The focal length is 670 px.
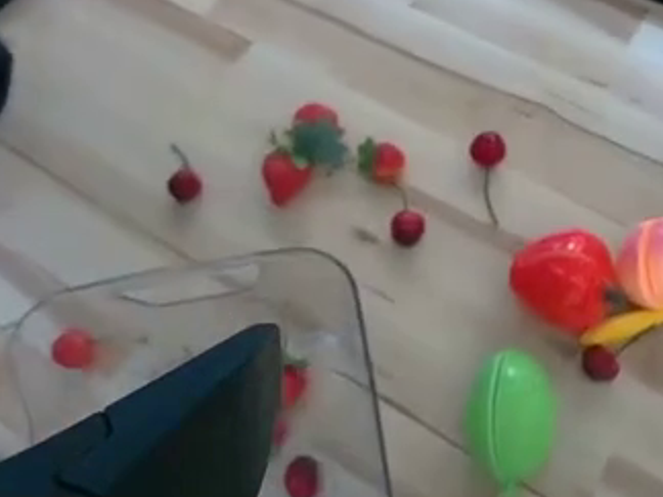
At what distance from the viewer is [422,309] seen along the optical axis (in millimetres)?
419

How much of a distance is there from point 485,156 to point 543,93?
0.251ft

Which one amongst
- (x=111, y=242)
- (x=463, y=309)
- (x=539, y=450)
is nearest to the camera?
(x=539, y=450)

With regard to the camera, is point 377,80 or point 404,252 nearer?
point 404,252

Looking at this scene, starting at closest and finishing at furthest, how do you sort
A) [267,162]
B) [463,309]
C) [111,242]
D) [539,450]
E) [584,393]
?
[539,450], [584,393], [463,309], [267,162], [111,242]

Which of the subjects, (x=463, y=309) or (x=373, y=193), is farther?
(x=373, y=193)

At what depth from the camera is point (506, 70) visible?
0.475 m

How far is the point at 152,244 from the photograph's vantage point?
0.473 meters

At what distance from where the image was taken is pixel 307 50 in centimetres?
51.3

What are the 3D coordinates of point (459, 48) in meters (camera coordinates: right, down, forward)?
(0.097, -0.151, 0.489)

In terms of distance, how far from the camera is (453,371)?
1.316 ft

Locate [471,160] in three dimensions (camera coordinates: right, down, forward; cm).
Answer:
(9.8, -6.1, 45.3)

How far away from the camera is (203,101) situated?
1.678 feet

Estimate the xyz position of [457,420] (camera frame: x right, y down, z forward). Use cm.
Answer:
(7.5, 10.2, 39.0)

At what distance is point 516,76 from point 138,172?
28.0 centimetres

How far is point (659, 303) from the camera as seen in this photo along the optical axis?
0.370 m

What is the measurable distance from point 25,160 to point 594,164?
1.331ft

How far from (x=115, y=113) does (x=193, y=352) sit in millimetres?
199

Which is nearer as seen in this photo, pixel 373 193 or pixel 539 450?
pixel 539 450

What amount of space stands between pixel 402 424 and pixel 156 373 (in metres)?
0.156

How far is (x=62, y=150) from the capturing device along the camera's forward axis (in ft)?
1.694

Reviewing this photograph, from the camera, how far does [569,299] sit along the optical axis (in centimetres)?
36.1

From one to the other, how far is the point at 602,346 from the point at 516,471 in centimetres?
9.6
